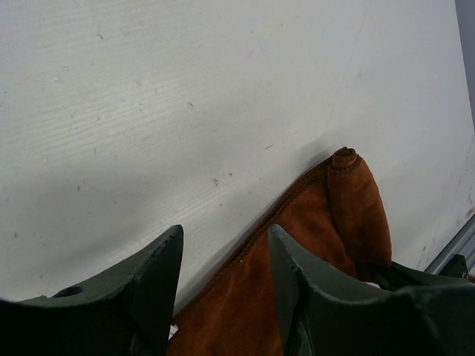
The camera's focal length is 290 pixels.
How far forward until the jaws are level with the cloth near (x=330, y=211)?
Roughly 9.5 centimeters.
Tell me if the cloth is further right than the fingers.
Yes.
